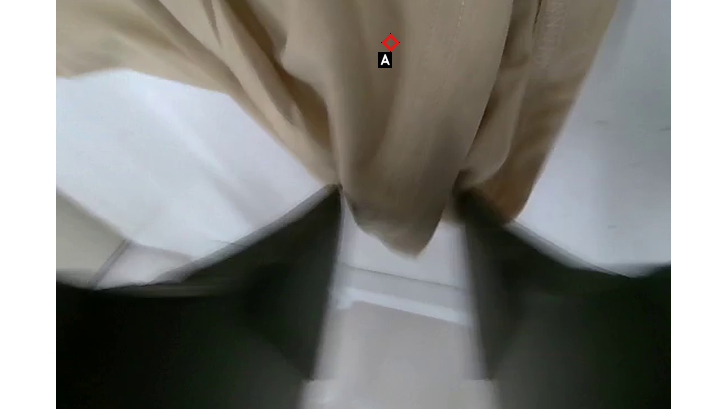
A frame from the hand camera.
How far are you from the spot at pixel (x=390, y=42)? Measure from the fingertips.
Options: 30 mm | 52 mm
52 mm
